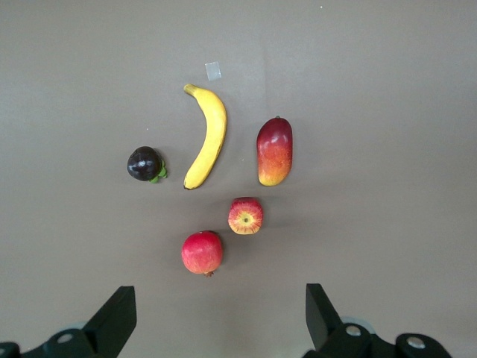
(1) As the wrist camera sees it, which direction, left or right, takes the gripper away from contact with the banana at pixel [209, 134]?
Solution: Right.
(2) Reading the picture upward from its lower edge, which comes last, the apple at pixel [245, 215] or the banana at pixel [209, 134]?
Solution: The banana.
